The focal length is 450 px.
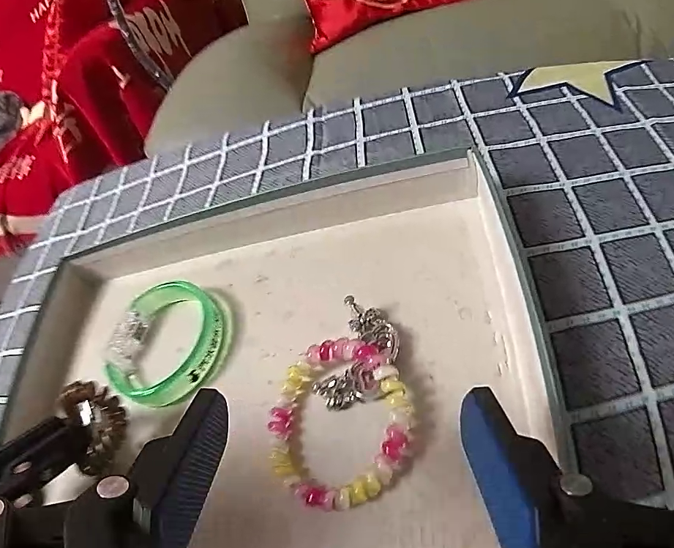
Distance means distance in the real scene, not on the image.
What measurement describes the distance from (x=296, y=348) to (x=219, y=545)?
0.10 meters

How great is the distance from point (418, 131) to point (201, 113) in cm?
39.0

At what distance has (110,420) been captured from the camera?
0.635ft

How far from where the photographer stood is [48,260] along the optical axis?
0.36 meters

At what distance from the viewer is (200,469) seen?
9.3 cm

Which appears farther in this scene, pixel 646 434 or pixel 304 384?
pixel 304 384

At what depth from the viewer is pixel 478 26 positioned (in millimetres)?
547

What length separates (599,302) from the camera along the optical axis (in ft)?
0.59

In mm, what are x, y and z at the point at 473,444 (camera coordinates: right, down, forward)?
(34, 42, 102)

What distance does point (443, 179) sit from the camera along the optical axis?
230mm

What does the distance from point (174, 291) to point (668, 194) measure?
0.29 m

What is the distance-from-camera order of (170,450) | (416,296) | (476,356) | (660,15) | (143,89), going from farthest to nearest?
(143,89), (660,15), (416,296), (476,356), (170,450)

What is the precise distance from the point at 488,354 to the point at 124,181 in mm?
367

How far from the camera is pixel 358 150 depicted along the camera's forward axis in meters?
0.30

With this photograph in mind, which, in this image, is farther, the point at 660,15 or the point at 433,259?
the point at 660,15

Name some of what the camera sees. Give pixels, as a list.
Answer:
- green bangle [172, 343]

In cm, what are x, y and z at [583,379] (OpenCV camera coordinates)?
(10.2, 4.3, 16.3)

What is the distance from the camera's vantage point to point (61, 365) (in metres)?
0.26
